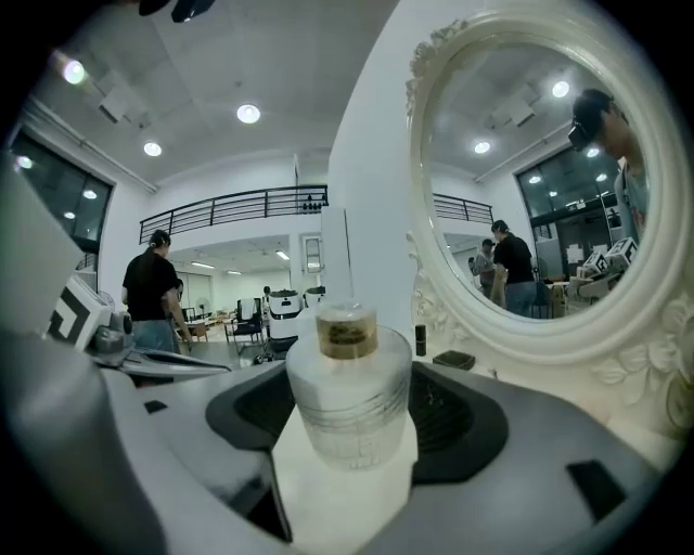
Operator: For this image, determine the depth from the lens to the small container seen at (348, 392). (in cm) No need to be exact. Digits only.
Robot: 7
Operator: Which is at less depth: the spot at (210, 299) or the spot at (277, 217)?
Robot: spot at (277, 217)
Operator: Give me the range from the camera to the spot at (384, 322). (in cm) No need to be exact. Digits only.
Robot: 81
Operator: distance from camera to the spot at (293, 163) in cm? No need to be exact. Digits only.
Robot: 359
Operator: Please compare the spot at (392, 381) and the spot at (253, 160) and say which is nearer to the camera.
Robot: spot at (392, 381)
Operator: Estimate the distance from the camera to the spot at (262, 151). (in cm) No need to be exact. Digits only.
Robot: 331
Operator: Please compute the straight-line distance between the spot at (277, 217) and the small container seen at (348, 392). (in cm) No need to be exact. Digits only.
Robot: 395
